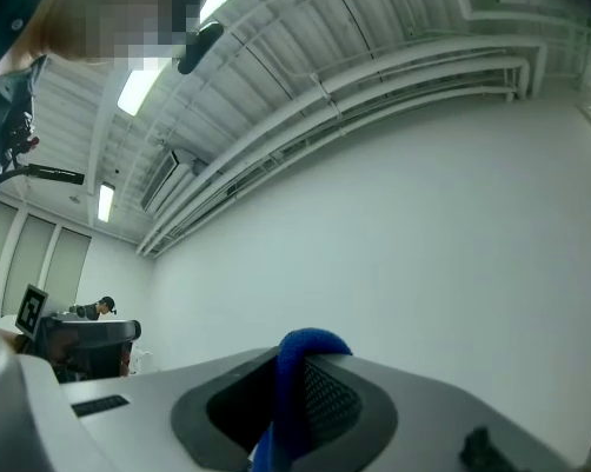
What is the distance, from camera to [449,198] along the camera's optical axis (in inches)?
31.01

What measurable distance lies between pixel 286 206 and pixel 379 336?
112.2 centimetres

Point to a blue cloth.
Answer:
(274, 437)

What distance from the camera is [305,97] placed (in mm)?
1011

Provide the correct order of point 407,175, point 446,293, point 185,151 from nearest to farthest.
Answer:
point 446,293 < point 407,175 < point 185,151

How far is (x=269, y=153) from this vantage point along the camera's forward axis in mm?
1437

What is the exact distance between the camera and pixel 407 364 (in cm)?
61.1

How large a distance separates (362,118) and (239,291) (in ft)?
5.31

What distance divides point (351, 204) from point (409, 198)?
347 millimetres

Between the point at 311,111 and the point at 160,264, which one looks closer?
the point at 311,111

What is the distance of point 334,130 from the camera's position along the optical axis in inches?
49.28

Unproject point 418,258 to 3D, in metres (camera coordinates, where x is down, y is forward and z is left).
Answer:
(0.095, 0.781, -0.608)

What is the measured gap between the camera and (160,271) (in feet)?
9.40

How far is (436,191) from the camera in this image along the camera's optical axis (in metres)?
0.84

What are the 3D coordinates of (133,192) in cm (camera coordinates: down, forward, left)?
(-71.1, 203.6, 232.4)

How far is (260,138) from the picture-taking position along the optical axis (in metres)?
1.61

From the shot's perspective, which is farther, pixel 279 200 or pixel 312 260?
pixel 279 200

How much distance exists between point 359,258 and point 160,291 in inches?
128.98
